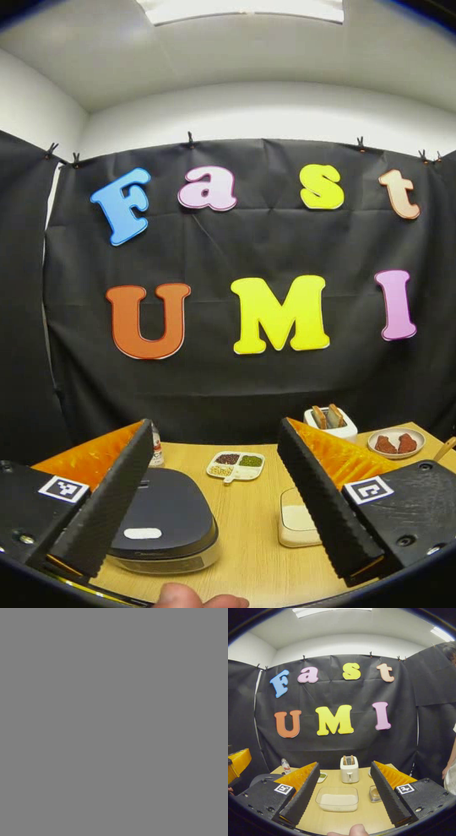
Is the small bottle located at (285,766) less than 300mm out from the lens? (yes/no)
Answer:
no
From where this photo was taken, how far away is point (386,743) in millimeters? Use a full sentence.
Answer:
Point (386,743) sits 941mm from the camera.
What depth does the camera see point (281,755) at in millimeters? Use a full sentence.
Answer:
Point (281,755) sits 879mm from the camera.
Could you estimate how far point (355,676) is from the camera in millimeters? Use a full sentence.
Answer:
Point (355,676) has a depth from the camera of 982mm.
